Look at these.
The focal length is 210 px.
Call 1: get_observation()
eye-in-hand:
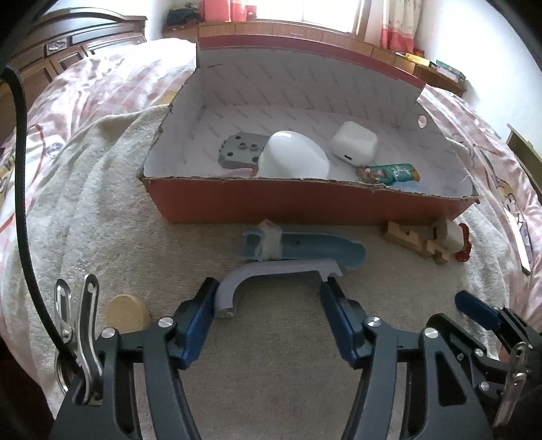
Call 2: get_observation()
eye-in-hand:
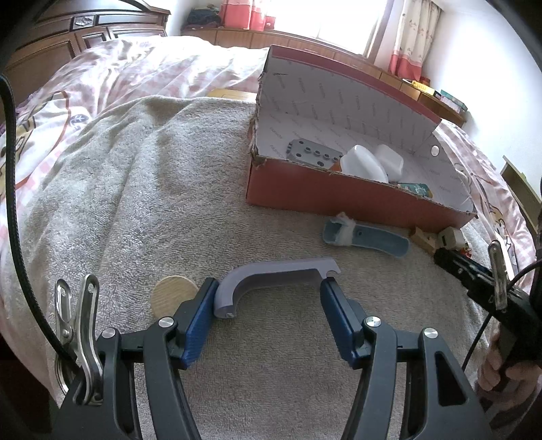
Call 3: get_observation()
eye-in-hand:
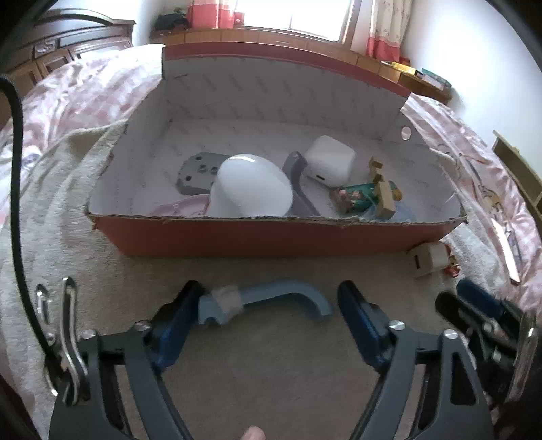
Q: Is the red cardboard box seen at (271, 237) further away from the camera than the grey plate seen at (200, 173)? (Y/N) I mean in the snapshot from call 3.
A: N.
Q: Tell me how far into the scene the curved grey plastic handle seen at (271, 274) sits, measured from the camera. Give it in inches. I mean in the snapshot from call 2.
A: 4.4
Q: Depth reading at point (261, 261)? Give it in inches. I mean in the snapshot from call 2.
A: 5.4
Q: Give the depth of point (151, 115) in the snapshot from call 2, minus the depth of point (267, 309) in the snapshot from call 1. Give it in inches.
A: 3.1
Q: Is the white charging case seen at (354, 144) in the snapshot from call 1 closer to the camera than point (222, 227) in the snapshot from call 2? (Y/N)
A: N.
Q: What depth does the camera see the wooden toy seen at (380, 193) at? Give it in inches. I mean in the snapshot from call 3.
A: 5.9
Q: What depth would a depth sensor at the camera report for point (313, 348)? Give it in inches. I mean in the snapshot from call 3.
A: 4.2
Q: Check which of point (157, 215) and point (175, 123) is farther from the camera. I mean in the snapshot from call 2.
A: point (175, 123)
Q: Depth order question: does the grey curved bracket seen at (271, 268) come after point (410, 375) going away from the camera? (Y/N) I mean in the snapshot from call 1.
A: Y.
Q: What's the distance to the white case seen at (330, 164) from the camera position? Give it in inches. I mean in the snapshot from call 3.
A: 6.2
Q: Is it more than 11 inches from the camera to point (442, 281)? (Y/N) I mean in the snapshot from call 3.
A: N.
